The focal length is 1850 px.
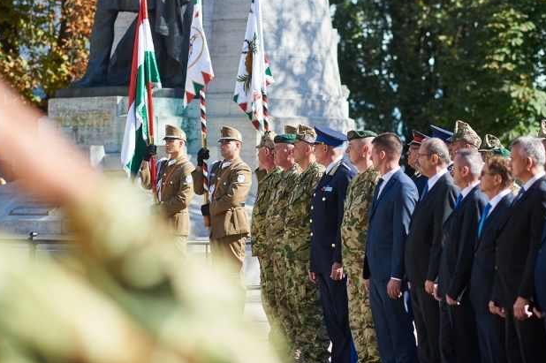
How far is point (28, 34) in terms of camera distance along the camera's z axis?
4378 cm

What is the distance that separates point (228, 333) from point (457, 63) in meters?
42.2

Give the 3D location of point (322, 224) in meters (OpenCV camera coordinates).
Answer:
(0.37, 0.33, 14.03)

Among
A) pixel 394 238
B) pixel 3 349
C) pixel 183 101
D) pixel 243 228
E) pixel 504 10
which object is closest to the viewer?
pixel 3 349

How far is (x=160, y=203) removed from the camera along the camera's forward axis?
17.6m

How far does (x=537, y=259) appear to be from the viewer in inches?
396

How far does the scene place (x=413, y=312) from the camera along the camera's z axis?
42.3 feet

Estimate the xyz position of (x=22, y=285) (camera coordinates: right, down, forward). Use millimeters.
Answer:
(-240, 100, 1777)

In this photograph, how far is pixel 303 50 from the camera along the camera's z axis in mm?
25914

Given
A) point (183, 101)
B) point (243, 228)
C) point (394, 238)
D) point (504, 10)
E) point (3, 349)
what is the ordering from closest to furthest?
1. point (3, 349)
2. point (394, 238)
3. point (243, 228)
4. point (183, 101)
5. point (504, 10)

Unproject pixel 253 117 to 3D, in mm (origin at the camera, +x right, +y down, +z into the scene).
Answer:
(-220, -712, 20474)

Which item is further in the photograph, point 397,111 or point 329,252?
point 397,111

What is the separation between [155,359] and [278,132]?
2283cm

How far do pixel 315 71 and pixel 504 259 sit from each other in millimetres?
15736

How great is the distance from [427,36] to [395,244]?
3863 centimetres

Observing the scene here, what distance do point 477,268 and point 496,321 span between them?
34cm

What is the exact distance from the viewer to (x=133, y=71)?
1916 cm

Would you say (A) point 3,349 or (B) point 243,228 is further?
(B) point 243,228

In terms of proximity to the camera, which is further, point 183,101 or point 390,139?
point 183,101

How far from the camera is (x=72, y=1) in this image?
42.9 meters

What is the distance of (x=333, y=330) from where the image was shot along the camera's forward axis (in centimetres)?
1436

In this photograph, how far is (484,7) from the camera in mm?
43205

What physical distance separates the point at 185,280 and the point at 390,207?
10489 mm
